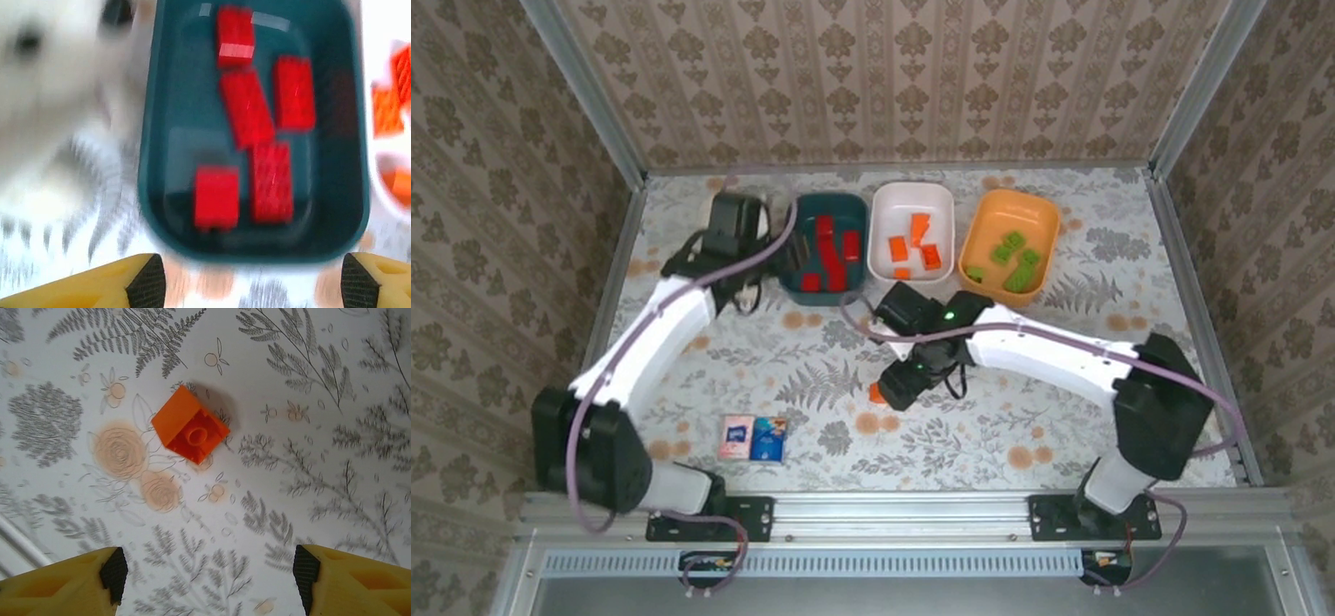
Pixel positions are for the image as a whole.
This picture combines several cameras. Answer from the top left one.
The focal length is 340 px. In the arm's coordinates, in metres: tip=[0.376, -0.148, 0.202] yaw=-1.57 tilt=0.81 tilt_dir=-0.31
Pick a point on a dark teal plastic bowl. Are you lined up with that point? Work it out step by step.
Dark teal plastic bowl: at (172, 170)
Where the gripper would land if lowered straight down: (191, 260)
Offset right in the picture ≈ -0.009 m
Offset up in the picture ≈ 0.069 m
Picture right, in the arm's axes = (cos(yaw), sin(yaw)) = (cos(-1.57), sin(-1.57)) = (0.001, -1.000)
Picture up, in the arm's axes = (-sin(yaw), cos(yaw)) = (1.000, 0.001)
Move = offset right * picture right + offset up * picture up = -0.009 * (0.001, -1.000) + 0.069 * (1.000, 0.001) = (0.069, 0.009) m
New position = tip + move = (0.376, -0.148) + (0.069, 0.009) = (0.445, -0.139) m
Distance to move = sqrt(0.069^2 + 0.009^2) = 0.070 m
Lined up (within 0.02 m)? 0.070 >= 0.02, so no
